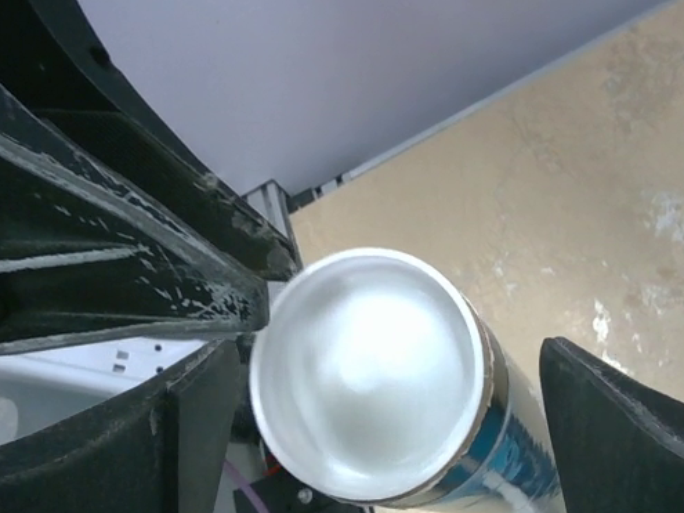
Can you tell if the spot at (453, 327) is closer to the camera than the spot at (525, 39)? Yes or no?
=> yes
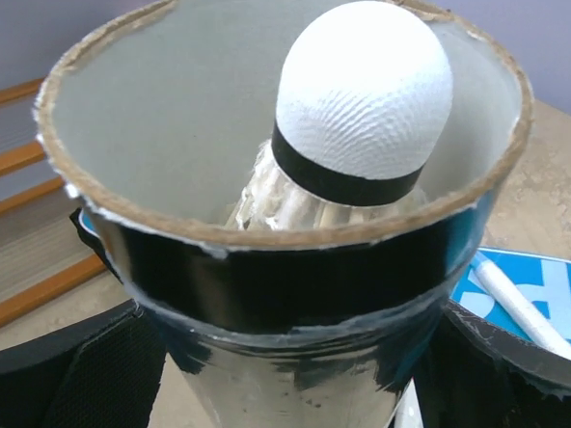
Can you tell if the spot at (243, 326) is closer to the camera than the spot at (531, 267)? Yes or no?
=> yes
